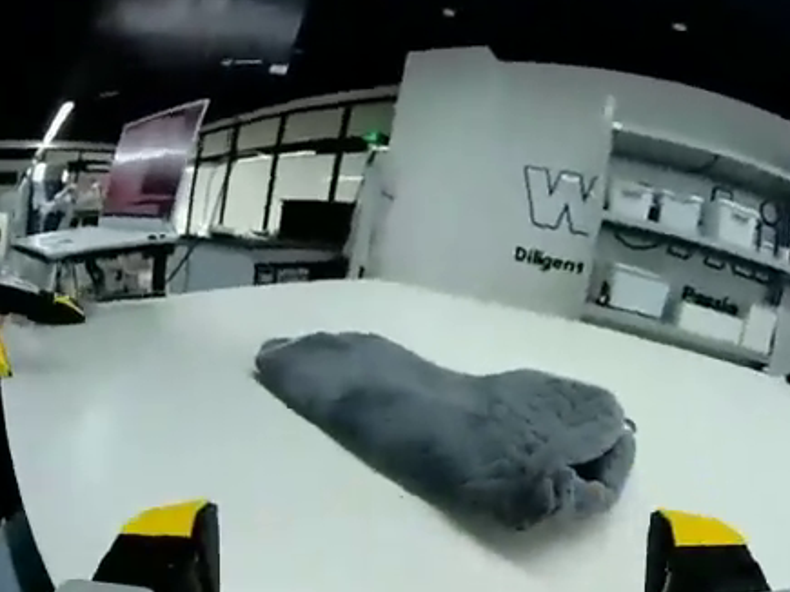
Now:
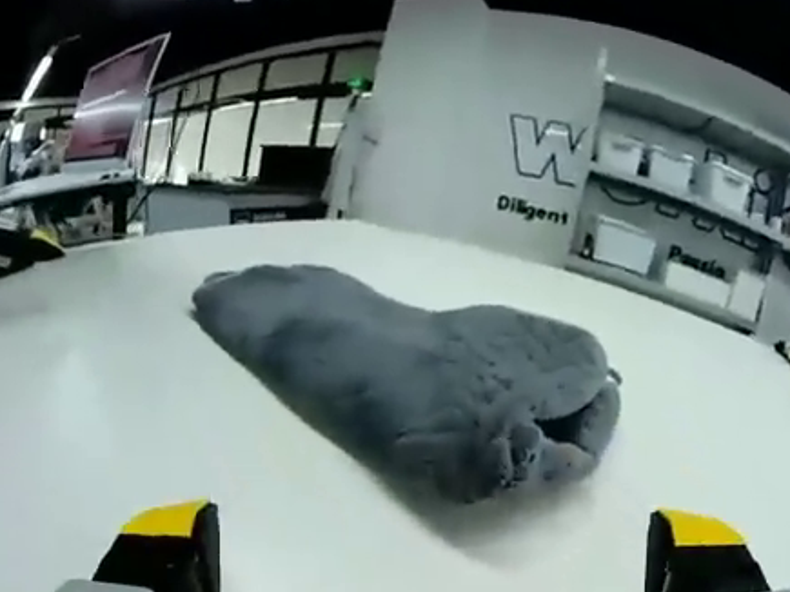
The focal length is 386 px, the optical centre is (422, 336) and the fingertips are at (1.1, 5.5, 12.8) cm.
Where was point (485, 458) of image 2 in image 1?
[536, 495]
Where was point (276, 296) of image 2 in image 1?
[336, 363]
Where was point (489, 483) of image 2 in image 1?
[539, 512]
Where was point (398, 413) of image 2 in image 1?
[460, 464]
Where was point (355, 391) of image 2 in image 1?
[422, 447]
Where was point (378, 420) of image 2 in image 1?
[446, 470]
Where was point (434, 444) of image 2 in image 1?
[489, 488]
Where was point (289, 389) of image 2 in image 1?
[362, 445]
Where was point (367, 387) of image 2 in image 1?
[434, 444]
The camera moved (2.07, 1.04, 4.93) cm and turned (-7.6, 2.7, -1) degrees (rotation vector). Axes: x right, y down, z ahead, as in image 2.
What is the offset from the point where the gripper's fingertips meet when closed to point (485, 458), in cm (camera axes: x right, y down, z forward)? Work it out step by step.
Same point in image 1: (536, 495)
Lens distortion: too large to triangulate
Depth by eye ≈ 14.5 cm
Right of the camera ≈ 2.5 cm
Down from the camera ≈ 4.8 cm
From the fingertips = (right, down, depth) − fingertips = (2.5, 4.8, 14.5) − (1.1, 5.5, 12.8) = (1.4, -0.7, 1.7) cm
Between the fingers? no
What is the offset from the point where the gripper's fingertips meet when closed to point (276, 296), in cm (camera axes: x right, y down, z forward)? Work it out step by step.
Same point in image 1: (336, 363)
Lens distortion: too large to triangulate
Depth by eye ≈ 29.8 cm
Right of the camera ≈ -11.9 cm
Down from the camera ≈ -3.3 cm
From the fingertips = (right, down, depth) − fingertips = (-11.9, -3.3, 29.8) − (1.1, 5.5, 12.8) = (-13.0, -8.8, 17.0) cm
Between the fingers? no
